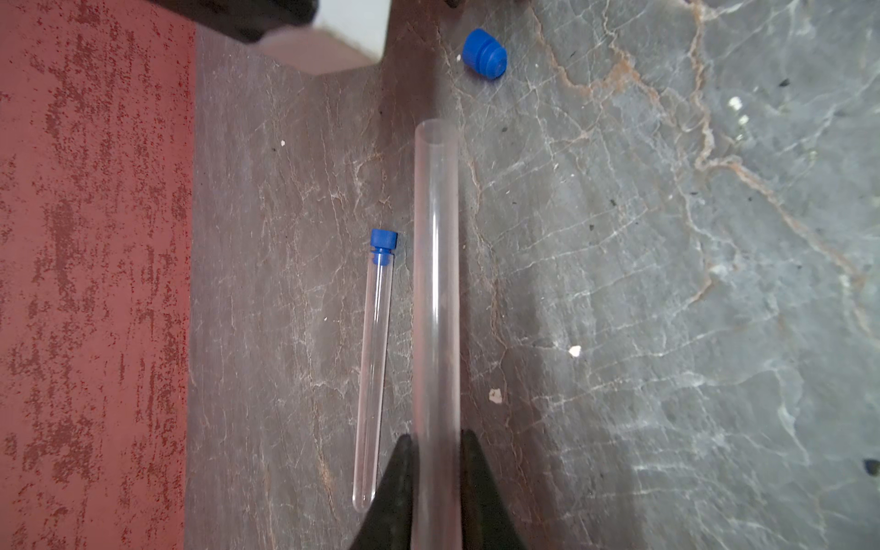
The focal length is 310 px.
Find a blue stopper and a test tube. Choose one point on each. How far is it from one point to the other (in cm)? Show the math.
Blue stopper: at (484, 54), depth ≈ 14.7 cm
Test tube: at (383, 239), depth ≈ 18.7 cm
Offset across the image ≈ 9.6 cm
Depth offset = 18.7 - 14.7 = 4.0 cm
Distance = √(offset across the image² + depth offset²) = √(9.6² + 4.0²) = 10.4 cm
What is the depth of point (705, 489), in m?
0.102
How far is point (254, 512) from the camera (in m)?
0.299
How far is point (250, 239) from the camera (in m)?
0.334
